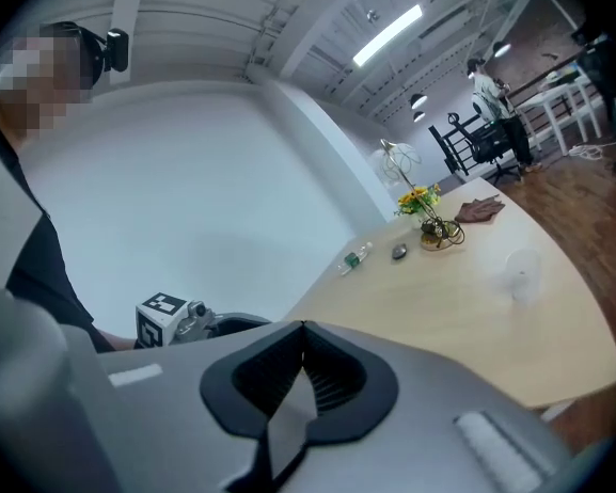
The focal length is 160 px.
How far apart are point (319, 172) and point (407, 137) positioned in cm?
475.9

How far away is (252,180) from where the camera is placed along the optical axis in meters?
1.02

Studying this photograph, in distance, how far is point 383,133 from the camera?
4.32 metres

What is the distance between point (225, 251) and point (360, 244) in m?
0.82

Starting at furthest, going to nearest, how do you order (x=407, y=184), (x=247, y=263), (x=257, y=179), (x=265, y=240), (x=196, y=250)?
(x=257, y=179), (x=265, y=240), (x=247, y=263), (x=196, y=250), (x=407, y=184)

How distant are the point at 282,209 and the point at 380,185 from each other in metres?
1.16

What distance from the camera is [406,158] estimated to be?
16.51 inches

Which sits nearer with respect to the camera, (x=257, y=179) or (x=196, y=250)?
(x=196, y=250)

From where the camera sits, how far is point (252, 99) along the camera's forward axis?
1.30 m

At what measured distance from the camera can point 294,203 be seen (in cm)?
115.8

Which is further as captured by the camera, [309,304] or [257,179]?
[257,179]

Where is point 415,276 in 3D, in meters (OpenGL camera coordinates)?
(0.325, -0.093, -0.432)

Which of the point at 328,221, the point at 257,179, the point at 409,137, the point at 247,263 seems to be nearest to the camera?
the point at 247,263

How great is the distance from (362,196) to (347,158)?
0.38 meters

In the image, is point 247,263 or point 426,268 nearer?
point 426,268

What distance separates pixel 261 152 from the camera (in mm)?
1138

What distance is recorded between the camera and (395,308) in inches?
15.23

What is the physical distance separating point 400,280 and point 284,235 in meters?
0.73

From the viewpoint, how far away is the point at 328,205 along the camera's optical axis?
4.462 ft

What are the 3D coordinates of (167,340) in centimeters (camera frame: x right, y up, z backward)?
(-17.1, -11.6, -14.2)

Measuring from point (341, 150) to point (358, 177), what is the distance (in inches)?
11.81

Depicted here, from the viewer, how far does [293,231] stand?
1.07 m

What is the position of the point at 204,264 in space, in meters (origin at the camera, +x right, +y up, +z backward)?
(-0.508, -0.088, -0.710)
